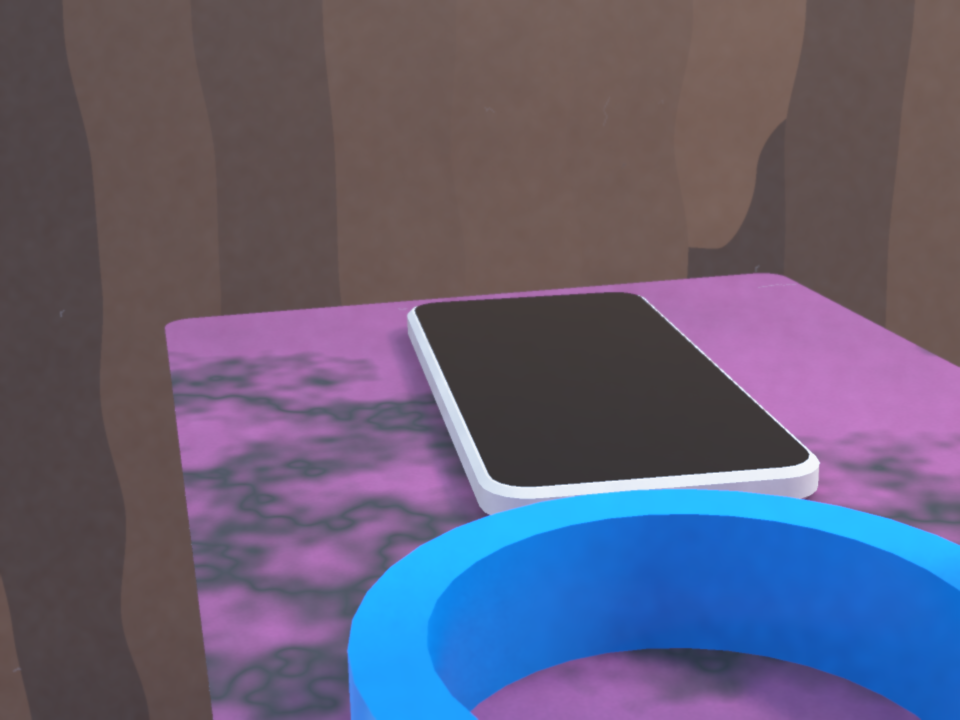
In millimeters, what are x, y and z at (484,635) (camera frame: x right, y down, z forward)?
(1, 42, 215)

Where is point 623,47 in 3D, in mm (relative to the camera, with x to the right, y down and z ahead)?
(56, -121, 547)

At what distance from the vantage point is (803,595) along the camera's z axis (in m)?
0.224

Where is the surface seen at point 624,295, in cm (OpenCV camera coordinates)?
(4.3, -1.9, 41.8)

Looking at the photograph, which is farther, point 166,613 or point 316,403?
point 166,613

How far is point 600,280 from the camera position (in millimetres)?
574

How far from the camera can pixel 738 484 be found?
28.4cm

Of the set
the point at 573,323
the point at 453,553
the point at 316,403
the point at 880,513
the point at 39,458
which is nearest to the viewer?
the point at 453,553

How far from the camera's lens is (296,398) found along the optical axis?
1.177ft

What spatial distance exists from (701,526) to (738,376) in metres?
0.149

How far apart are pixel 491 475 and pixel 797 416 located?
9.2cm

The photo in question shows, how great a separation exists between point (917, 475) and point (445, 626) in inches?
5.54

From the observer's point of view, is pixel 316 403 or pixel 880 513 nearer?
pixel 880 513

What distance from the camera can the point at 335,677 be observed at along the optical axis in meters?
0.226

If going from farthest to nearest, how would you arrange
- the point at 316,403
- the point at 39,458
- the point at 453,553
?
the point at 39,458 → the point at 316,403 → the point at 453,553

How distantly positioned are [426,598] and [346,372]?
184 millimetres

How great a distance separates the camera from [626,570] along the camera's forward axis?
228 mm

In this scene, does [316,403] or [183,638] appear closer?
[316,403]

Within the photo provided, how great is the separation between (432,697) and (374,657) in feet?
0.042

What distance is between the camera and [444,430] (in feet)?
1.097

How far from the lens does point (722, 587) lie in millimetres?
229

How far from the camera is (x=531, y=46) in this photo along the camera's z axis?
21.28 inches

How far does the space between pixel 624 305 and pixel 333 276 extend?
6.92 inches
